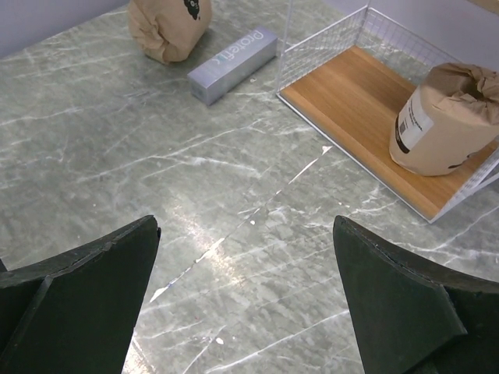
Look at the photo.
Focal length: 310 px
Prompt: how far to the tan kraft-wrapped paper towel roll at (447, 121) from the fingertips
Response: About 303mm

